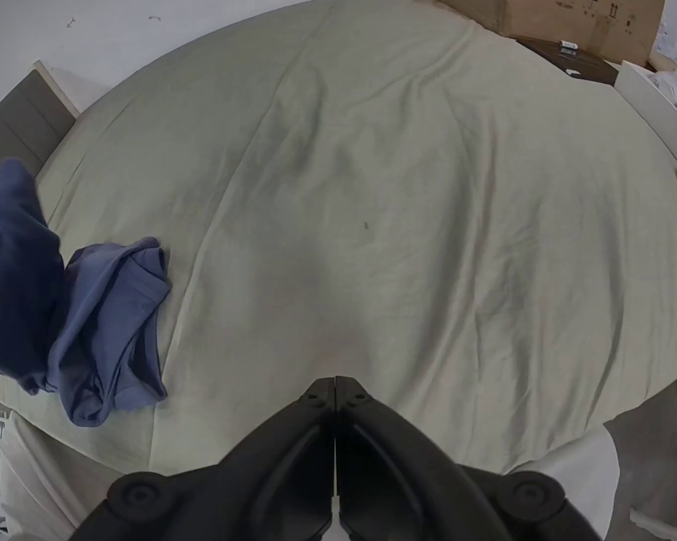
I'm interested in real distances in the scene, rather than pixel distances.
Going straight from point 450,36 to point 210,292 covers 21 inches.
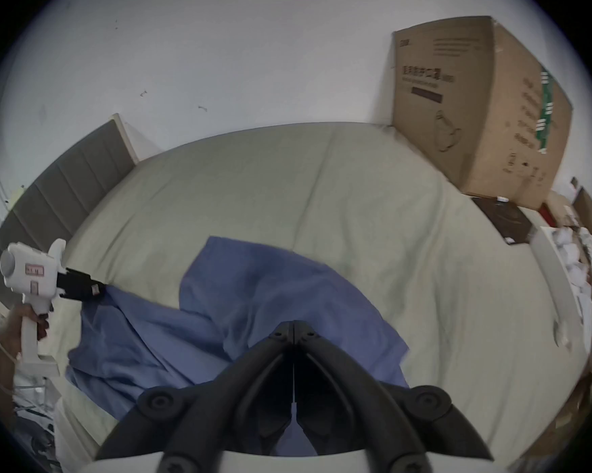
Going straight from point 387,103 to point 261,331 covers 40 inches.
